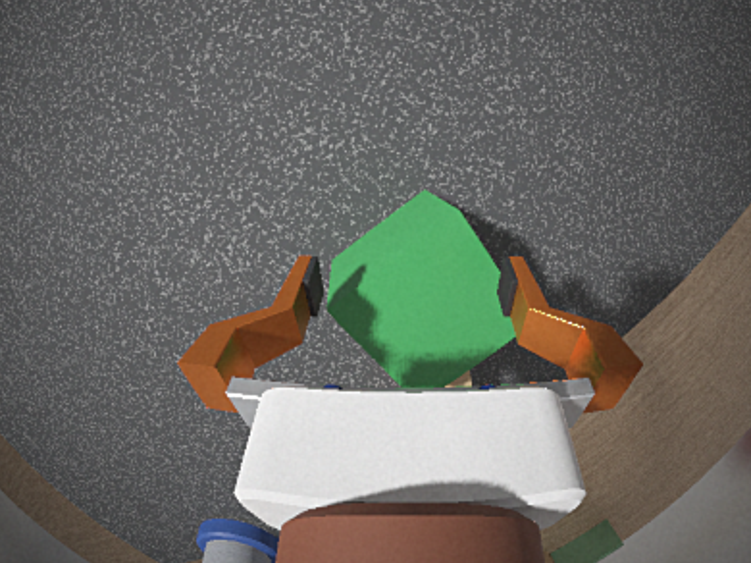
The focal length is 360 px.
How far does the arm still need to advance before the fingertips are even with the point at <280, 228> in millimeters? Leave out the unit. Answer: 59
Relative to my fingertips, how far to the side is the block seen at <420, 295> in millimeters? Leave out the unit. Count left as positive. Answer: -4
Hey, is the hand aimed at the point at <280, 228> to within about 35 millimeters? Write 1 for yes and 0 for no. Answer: 0
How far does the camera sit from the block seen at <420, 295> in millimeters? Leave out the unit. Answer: 142
